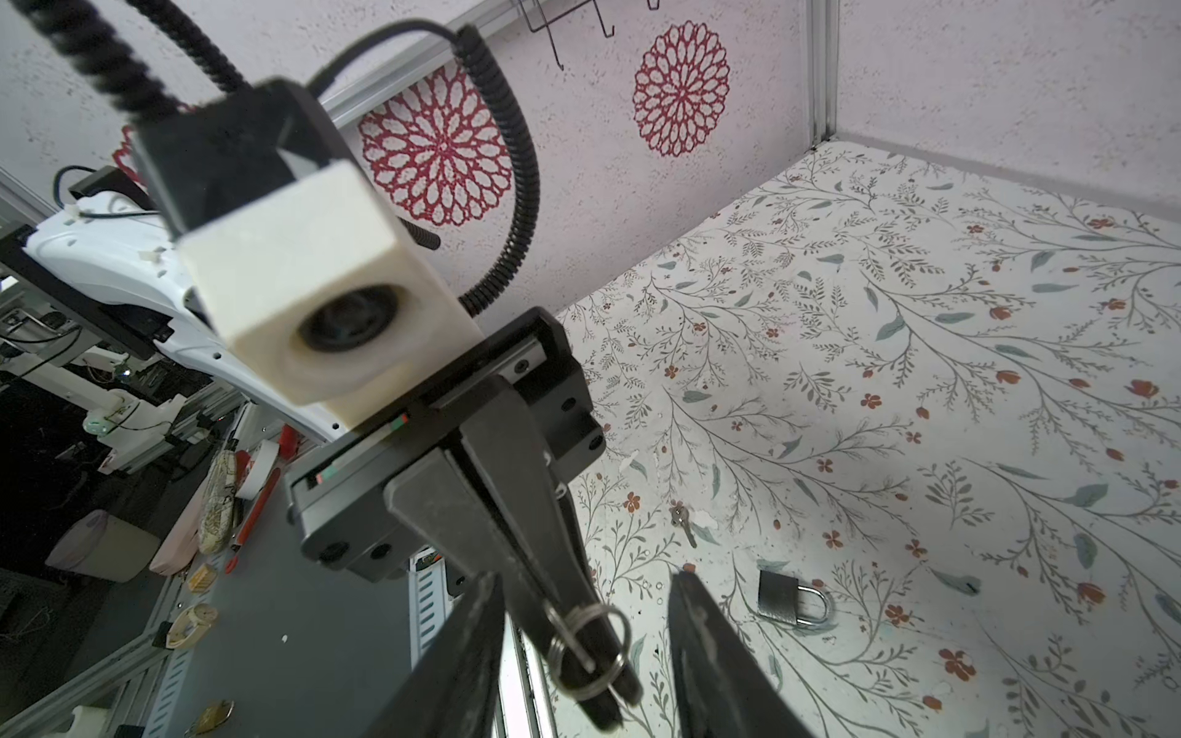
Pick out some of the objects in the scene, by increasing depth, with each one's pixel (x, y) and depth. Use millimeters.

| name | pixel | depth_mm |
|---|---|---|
| red doily | [437, 150] | 578 |
| red doily | [681, 87] | 646 |

